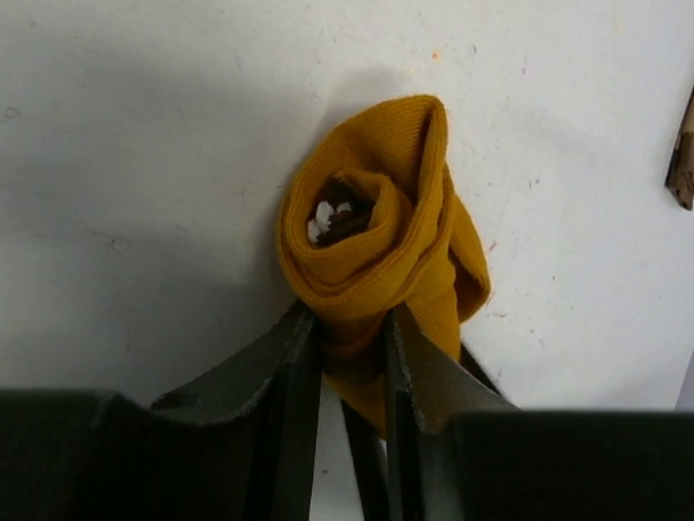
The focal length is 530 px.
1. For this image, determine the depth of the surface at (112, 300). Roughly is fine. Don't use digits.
thirteen centimetres
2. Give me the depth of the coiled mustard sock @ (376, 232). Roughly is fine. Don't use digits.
thirteen centimetres
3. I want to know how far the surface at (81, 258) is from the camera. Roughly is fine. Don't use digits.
twelve centimetres
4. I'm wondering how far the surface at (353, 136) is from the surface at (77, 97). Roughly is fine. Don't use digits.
seven centimetres
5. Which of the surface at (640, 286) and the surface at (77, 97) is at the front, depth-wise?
the surface at (77, 97)
